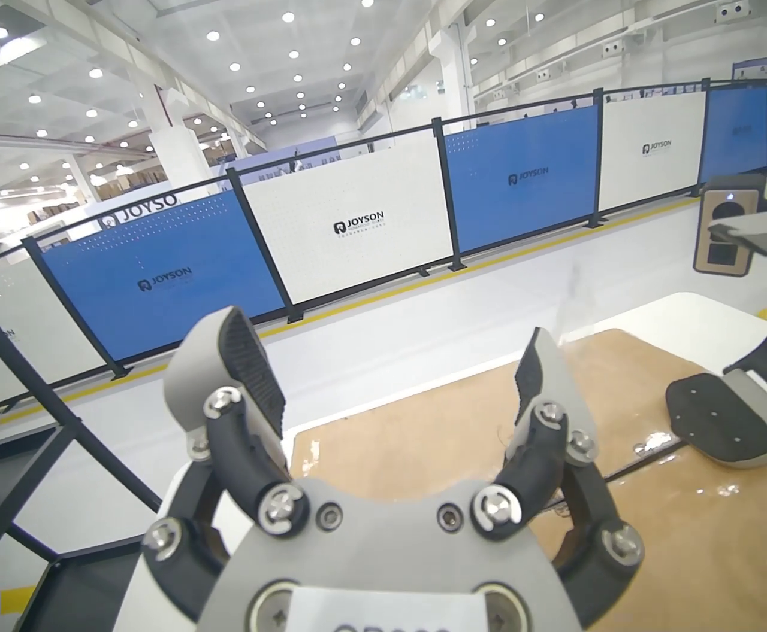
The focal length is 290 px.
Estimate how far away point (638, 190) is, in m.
2.70
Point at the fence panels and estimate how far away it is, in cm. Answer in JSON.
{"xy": [347, 239], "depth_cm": 234.2}
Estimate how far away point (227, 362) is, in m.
0.08
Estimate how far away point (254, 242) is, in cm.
214.1
